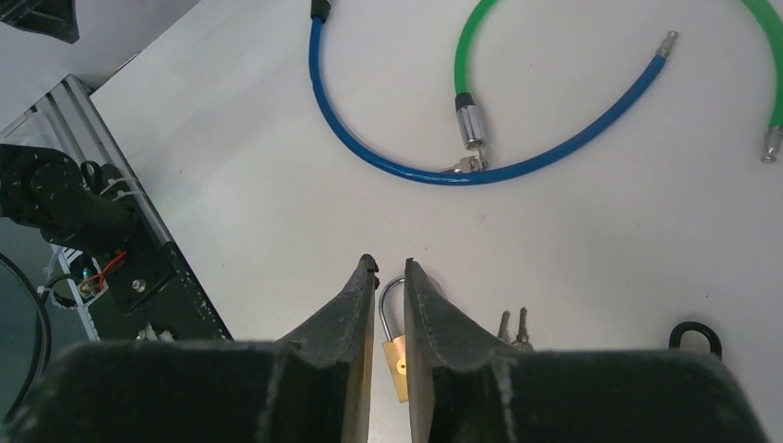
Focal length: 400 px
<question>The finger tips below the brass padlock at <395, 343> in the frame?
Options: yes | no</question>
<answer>no</answer>
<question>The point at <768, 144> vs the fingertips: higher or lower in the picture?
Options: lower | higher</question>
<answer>higher</answer>
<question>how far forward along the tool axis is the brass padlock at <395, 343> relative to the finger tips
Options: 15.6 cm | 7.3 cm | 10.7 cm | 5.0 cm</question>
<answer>5.0 cm</answer>
